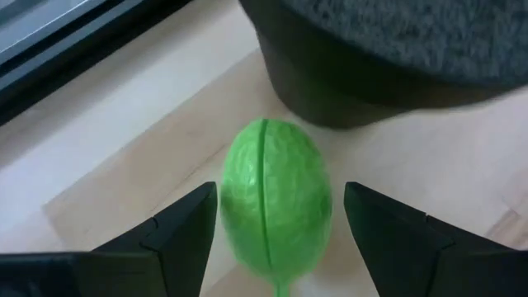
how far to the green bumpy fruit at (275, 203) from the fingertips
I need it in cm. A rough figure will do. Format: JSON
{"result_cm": 1}

